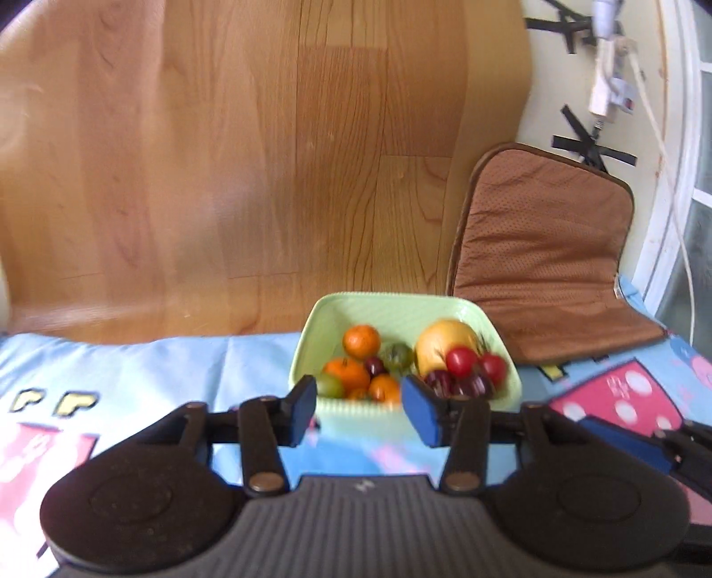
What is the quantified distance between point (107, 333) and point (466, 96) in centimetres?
51.8

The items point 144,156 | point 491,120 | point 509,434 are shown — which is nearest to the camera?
point 509,434

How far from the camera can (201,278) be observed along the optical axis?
36.9 cm

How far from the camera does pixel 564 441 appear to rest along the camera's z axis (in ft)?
0.23

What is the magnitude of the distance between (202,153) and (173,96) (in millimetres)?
75

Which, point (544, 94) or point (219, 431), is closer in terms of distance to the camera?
point (219, 431)

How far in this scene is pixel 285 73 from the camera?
259 millimetres

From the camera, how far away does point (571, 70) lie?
311mm

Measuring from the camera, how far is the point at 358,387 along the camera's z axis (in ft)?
0.84

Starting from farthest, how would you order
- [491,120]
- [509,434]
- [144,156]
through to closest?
[491,120] > [144,156] > [509,434]

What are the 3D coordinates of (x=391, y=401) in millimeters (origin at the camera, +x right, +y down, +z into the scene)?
(20, 71, 241)

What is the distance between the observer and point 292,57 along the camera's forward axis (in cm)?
25.2

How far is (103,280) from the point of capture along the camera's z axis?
13.10 inches

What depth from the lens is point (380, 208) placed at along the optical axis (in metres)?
0.38

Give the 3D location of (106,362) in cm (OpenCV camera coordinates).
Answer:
(-29.2, 6.4, 28.6)

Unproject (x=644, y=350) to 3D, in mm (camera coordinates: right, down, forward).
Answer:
(391, 62, 339)

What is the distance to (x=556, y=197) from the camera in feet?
1.27

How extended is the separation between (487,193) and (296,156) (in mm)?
230

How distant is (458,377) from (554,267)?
1.112 feet

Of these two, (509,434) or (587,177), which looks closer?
(509,434)

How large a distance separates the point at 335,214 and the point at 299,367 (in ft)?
0.64

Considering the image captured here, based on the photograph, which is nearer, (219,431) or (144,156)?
(219,431)

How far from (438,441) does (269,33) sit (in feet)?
1.18
